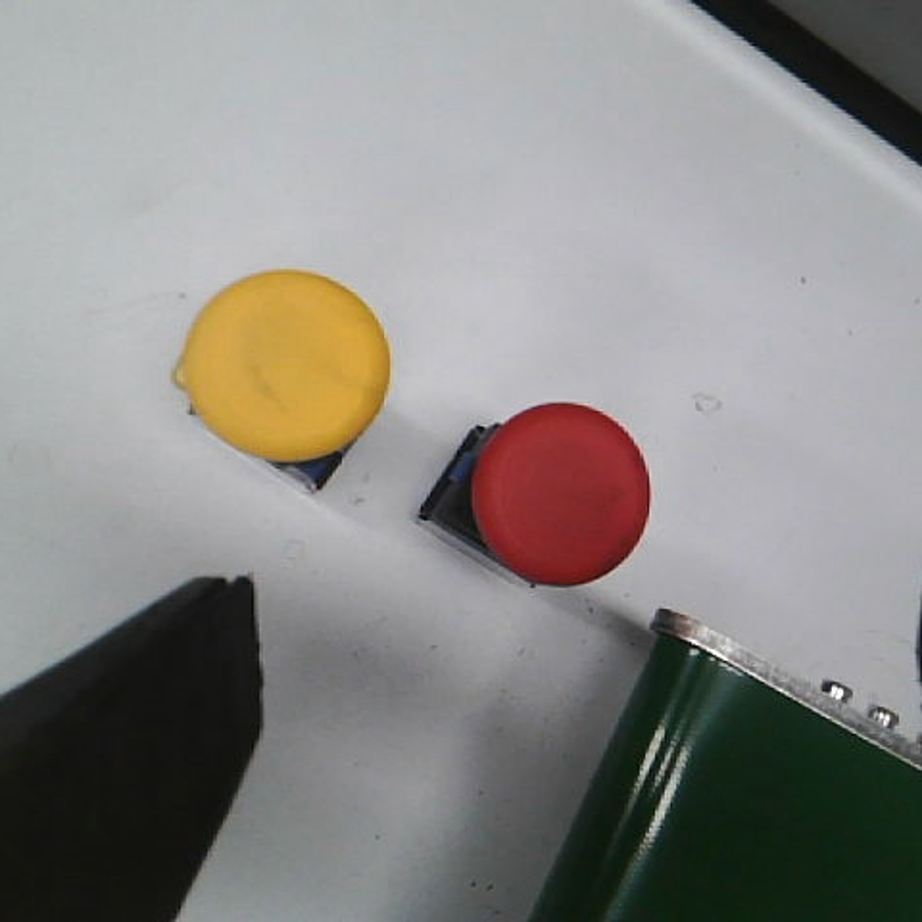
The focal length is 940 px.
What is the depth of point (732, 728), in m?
0.202
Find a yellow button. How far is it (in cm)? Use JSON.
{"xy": [285, 363], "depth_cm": 18.2}
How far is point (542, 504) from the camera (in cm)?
19.2
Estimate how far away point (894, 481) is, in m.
0.306
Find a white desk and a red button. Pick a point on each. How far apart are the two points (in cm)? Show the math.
White desk: pixel (742, 231), depth ≈ 30.5 cm
Red button: pixel (559, 492), depth ≈ 19.4 cm
Gap across the image ≈ 9.4 cm
Depth gap = 30.5 − 19.4 = 11.1 cm
Total distance = √(gap across the image² + depth gap²) = √(9.4² + 11.1²) = 14.5 cm
